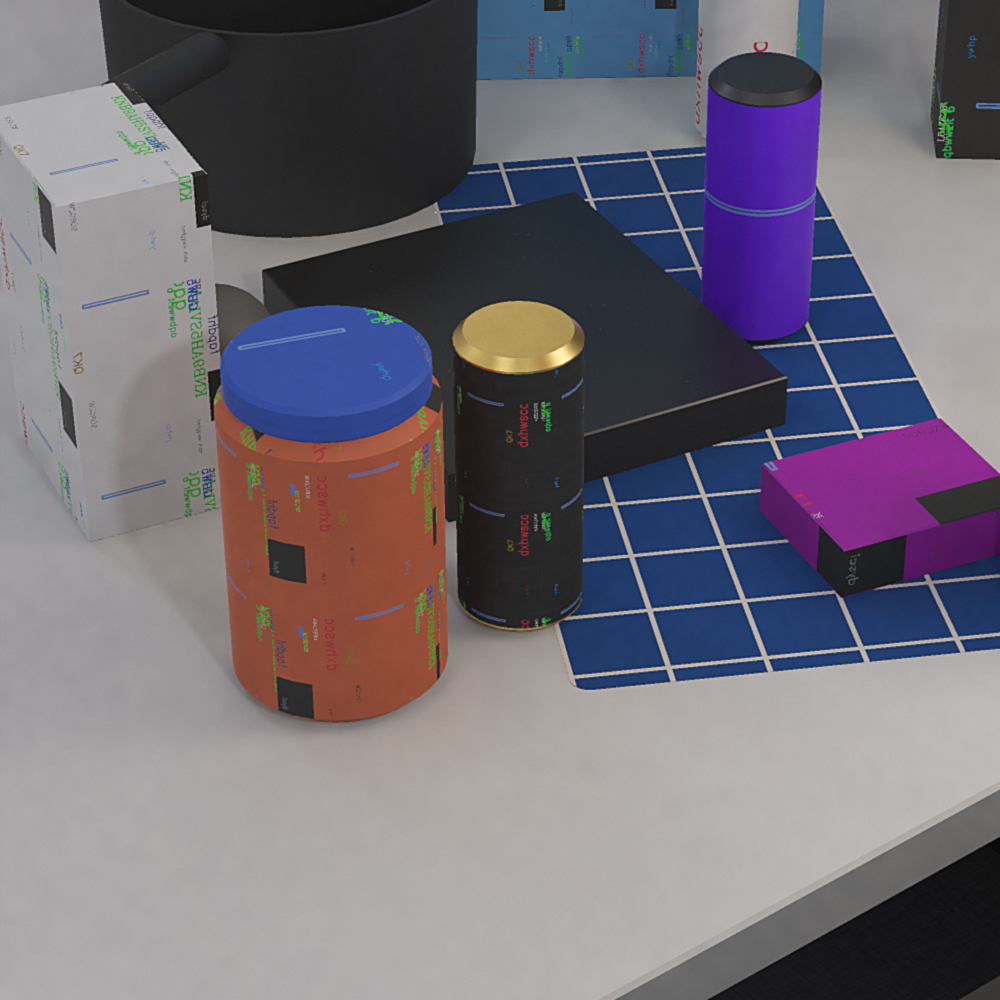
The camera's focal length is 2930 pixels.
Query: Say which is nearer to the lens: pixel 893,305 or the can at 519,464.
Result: the can at 519,464
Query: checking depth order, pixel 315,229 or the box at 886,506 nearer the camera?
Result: the box at 886,506
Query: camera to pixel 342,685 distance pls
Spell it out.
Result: one hundred sixteen centimetres
